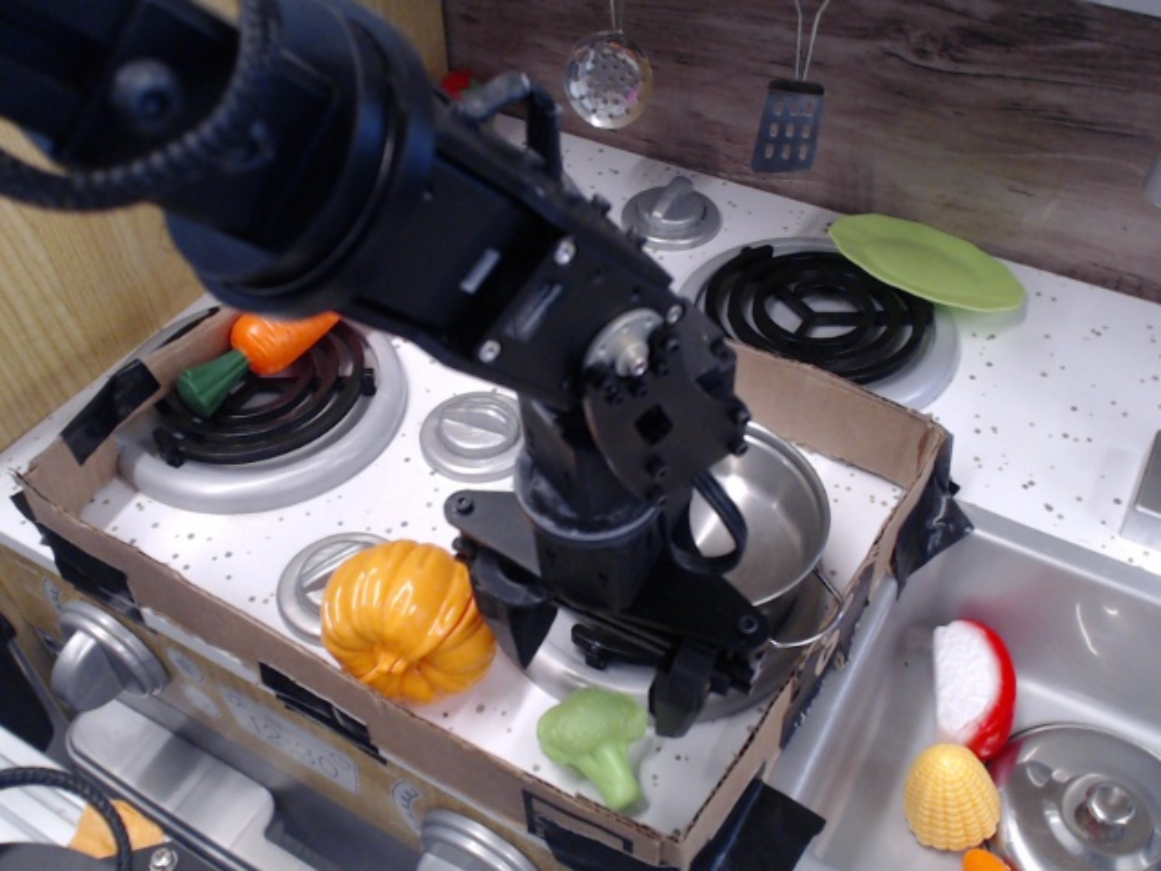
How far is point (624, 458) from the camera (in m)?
0.241
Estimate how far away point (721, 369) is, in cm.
25.7
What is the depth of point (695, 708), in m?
0.320
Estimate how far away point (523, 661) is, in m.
0.367
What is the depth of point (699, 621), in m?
0.302
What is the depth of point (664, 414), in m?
0.255
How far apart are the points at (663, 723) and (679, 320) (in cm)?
16.5
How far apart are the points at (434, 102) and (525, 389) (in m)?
0.056
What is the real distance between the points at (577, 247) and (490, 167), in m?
0.023
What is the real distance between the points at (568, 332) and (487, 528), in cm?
12.9
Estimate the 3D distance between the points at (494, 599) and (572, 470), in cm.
9.0
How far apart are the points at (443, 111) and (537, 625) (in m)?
0.214
